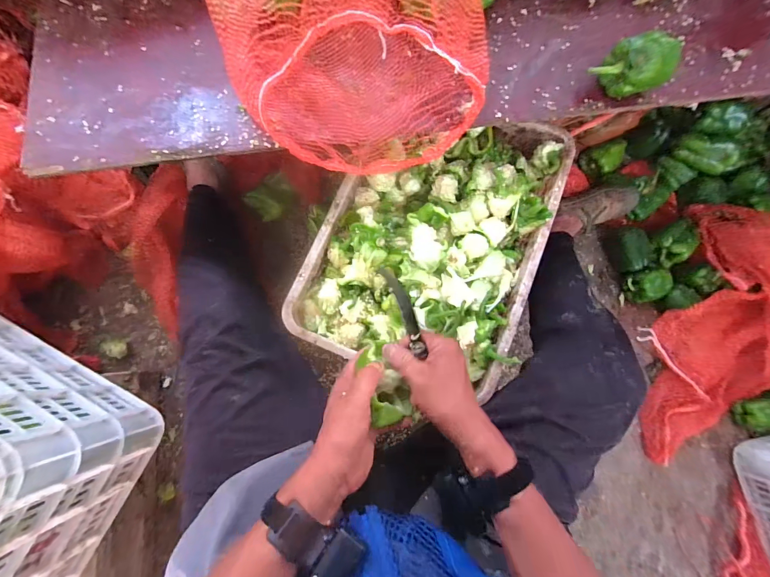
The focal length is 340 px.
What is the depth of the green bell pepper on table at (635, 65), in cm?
51.2
